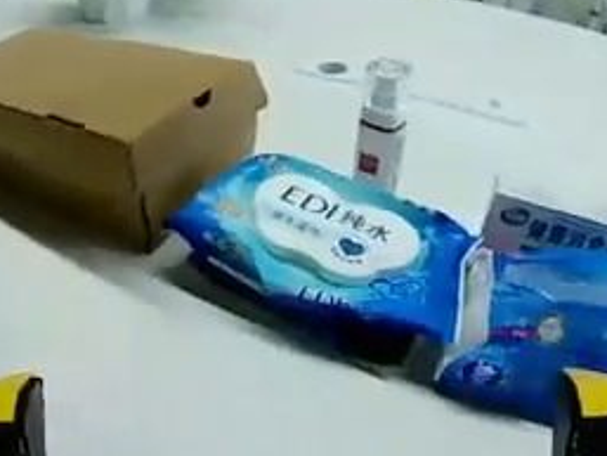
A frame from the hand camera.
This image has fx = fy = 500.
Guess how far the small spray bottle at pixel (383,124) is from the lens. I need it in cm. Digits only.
33.1
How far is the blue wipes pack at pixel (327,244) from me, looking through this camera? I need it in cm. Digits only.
29.3
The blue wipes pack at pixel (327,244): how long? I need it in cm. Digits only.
17.3
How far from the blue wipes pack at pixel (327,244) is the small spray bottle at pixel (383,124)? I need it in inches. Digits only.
3.7
